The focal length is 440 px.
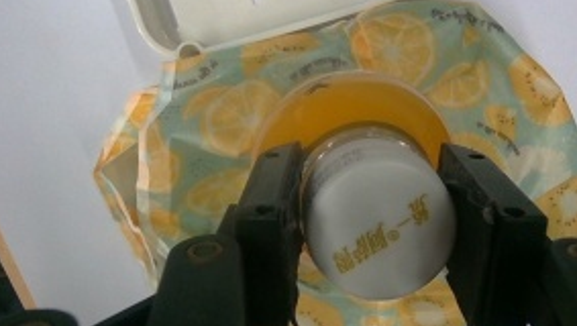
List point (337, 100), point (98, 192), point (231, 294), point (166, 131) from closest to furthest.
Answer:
point (231, 294), point (337, 100), point (166, 131), point (98, 192)

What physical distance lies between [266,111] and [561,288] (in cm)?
18.9

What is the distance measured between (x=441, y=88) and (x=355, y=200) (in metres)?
0.204

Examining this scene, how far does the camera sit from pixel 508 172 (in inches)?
9.94

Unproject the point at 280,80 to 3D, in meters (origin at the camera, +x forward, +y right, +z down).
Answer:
(0.244, -0.004, -0.045)

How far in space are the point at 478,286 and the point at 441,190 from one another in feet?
0.065

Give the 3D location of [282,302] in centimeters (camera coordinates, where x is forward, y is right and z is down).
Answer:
(8.1, -0.1, 2.5)

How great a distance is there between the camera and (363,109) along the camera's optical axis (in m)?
0.125

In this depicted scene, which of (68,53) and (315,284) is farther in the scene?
(68,53)

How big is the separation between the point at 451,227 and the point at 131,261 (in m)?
0.284

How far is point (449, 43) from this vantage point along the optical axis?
248 millimetres

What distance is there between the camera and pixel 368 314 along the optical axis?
26.2 cm

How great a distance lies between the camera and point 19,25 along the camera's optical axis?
0.293 m

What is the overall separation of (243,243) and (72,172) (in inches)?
10.68

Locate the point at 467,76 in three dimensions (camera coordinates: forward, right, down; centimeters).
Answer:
(26.9, 11.3, -5.4)

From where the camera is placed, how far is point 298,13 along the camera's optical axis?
300 mm

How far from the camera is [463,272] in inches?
3.41

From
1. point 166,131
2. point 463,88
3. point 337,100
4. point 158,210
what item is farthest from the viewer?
point 158,210

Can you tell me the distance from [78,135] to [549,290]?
0.997 feet

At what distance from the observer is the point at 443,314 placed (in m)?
0.259

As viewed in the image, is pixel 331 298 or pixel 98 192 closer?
pixel 331 298

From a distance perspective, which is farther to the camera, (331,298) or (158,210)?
(158,210)

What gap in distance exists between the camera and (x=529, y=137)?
0.808ft
